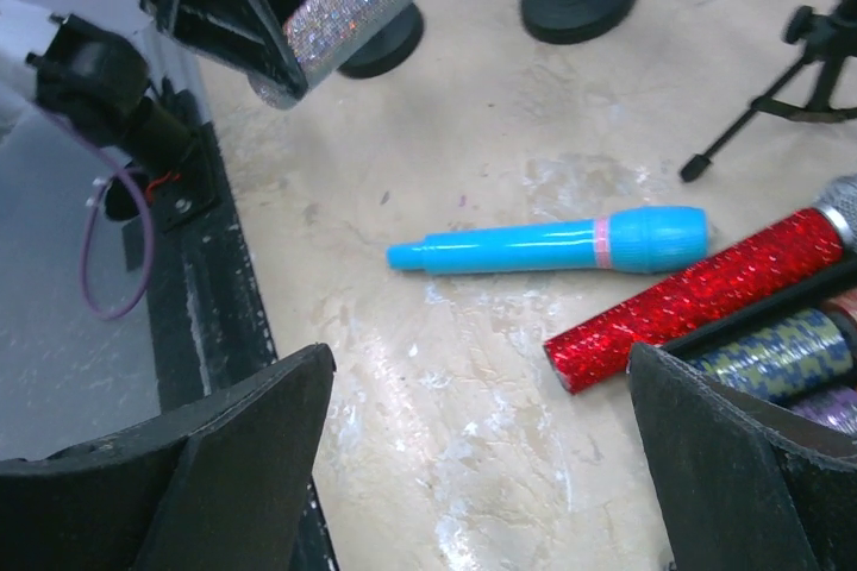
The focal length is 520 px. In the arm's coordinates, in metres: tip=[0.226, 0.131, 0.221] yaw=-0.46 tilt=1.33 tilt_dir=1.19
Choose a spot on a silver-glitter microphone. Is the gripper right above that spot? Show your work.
Silver-glitter microphone: at (330, 26)
Going straight down, the gripper lands at: (575, 487)
Offset right in the image ≈ -0.111 m
Offset up in the image ≈ 0.260 m
Image right, in the arm's axes = (cos(yaw), sin(yaw)) = (cos(-0.46), sin(-0.46)) = (0.896, -0.444)
Image up, in the arm's axes = (-sin(yaw), cos(yaw)) = (0.444, 0.896)
Move = offset right * image right + offset up * image up = -0.111 * (0.896, -0.444) + 0.260 * (0.444, 0.896) = (0.016, 0.282) m
New position = tip + move = (0.226, 0.131) + (0.016, 0.282) = (0.242, 0.413) m
Length of the move = sqrt(0.016^2 + 0.282^2) = 0.282 m
Lined up (within 0.02 m)? 0.282 >= 0.02, so no
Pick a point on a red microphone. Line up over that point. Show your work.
Red microphone: at (856, 219)
Going straight down, the gripper lands at: (575, 487)
Offset right in the image ≈ 0.181 m
Offset up in the image ≈ 0.131 m
Image right, in the arm's axes = (cos(yaw), sin(yaw)) = (cos(-0.46), sin(-0.46)) = (0.896, -0.444)
Image up, in the arm's axes = (-sin(yaw), cos(yaw)) = (0.444, 0.896)
Move = offset right * image right + offset up * image up = 0.181 * (0.896, -0.444) + 0.131 * (0.444, 0.896) = (0.220, 0.037) m
New position = tip + move = (0.226, 0.131) + (0.220, 0.037) = (0.446, 0.168) m
Length of the move = sqrt(0.220^2 + 0.037^2) = 0.223 m
Already lined up (within 0.02 m)? 0.223 >= 0.02, so no
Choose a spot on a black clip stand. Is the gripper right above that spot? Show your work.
Black clip stand: at (845, 35)
Going straight down, the gripper lands at: (575, 487)
Offset right in the image ≈ 0.187 m
Offset up in the image ≈ 0.218 m
Image right, in the arm's axes = (cos(yaw), sin(yaw)) = (cos(-0.46), sin(-0.46)) = (0.896, -0.444)
Image up, in the arm's axes = (-sin(yaw), cos(yaw)) = (0.444, 0.896)
Move = offset right * image right + offset up * image up = 0.187 * (0.896, -0.444) + 0.218 * (0.444, 0.896) = (0.264, 0.112) m
New position = tip + move = (0.226, 0.131) + (0.264, 0.112) = (0.490, 0.243) m
Length of the move = sqrt(0.264^2 + 0.112^2) = 0.287 m
Lined up (within 0.02 m)? 0.287 >= 0.02, so no
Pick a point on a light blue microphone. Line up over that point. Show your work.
Light blue microphone: at (645, 240)
Going straight down, the gripper lands at: (575, 487)
Offset right in the image ≈ 0.064 m
Offset up in the image ≈ 0.140 m
Image right, in the arm's axes = (cos(yaw), sin(yaw)) = (cos(-0.46), sin(-0.46)) = (0.896, -0.444)
Image up, in the arm's axes = (-sin(yaw), cos(yaw)) = (0.444, 0.896)
Move = offset right * image right + offset up * image up = 0.064 * (0.896, -0.444) + 0.140 * (0.444, 0.896) = (0.120, 0.097) m
New position = tip + move = (0.226, 0.131) + (0.120, 0.097) = (0.346, 0.228) m
Length of the move = sqrt(0.120^2 + 0.097^2) = 0.154 m
Already lined up (within 0.02 m)? 0.154 >= 0.02, so no
